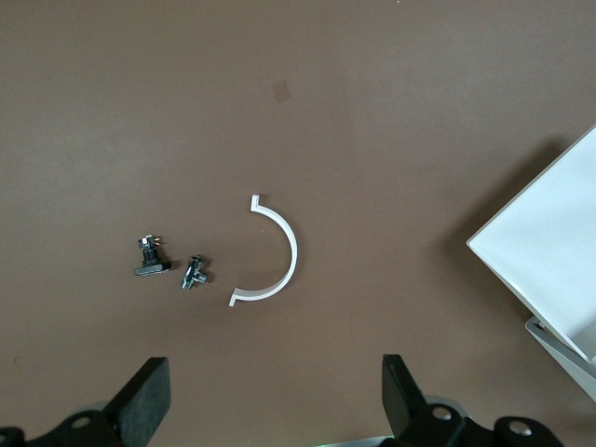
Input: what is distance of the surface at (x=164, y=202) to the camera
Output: 23.7 inches
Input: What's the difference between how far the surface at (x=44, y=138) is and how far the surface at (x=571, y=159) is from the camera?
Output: 3.2 inches
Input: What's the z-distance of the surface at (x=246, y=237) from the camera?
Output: 23.9 inches
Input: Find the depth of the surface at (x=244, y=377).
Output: 26.0 inches
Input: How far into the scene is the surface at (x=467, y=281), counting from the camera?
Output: 24.0 inches
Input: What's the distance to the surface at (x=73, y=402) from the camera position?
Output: 26.9 inches
